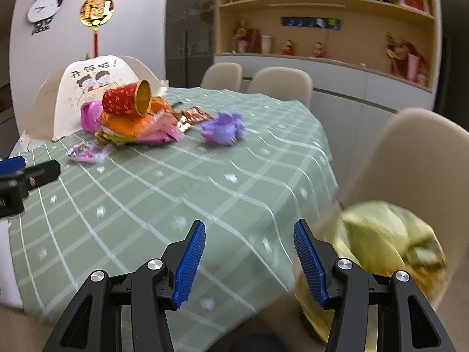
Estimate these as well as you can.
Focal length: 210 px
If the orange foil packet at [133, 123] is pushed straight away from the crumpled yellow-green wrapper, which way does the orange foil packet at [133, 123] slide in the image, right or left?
Left.
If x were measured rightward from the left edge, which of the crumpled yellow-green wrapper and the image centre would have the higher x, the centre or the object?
The object.
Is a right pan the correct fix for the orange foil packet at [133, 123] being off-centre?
No.
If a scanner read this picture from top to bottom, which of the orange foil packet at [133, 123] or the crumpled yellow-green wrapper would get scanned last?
The crumpled yellow-green wrapper.
